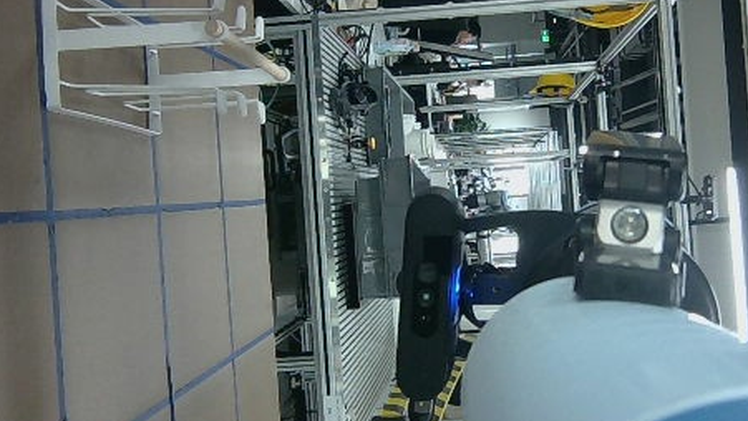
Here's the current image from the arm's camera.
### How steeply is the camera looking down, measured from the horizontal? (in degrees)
9

